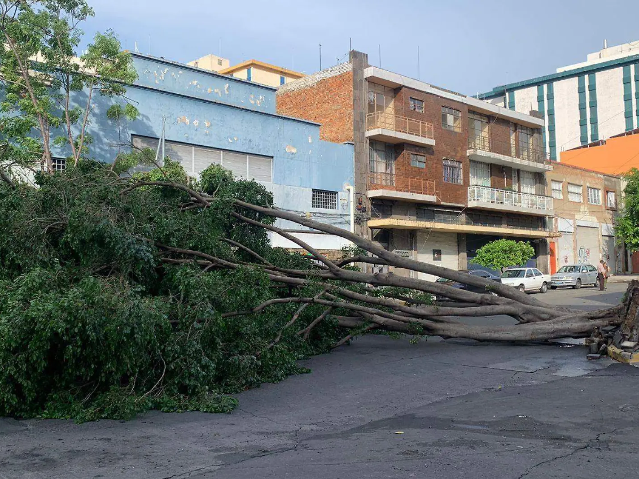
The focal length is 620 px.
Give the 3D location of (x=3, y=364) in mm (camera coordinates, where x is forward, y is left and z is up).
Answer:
(6910, 3621, -1439)

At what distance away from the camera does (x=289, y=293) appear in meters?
12.2

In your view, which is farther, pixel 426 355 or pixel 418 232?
pixel 418 232

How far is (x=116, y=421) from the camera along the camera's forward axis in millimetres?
7086

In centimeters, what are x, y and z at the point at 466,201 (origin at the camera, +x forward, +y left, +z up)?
(3755, -882, 231)

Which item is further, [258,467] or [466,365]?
[466,365]

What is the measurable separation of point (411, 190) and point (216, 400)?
89.1 feet

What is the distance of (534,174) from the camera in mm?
44273

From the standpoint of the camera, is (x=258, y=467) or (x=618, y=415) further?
(x=618, y=415)

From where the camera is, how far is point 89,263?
28.8ft

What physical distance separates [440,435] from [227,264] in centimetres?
516

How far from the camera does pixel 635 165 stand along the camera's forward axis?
5617 centimetres

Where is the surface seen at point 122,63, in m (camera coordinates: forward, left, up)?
(18.04, 5.84, 5.24)

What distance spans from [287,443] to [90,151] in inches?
637

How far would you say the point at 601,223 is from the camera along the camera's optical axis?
49.3 m

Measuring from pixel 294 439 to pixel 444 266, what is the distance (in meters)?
32.0

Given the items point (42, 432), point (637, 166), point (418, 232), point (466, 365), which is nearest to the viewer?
point (42, 432)

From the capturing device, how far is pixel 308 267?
13.2m

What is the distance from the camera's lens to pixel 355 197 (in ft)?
99.4

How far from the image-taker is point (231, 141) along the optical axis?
23.8 m

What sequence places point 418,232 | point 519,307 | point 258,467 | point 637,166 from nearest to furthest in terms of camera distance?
point 258,467 → point 519,307 → point 418,232 → point 637,166

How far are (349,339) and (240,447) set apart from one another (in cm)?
698

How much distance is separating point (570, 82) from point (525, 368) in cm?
7905
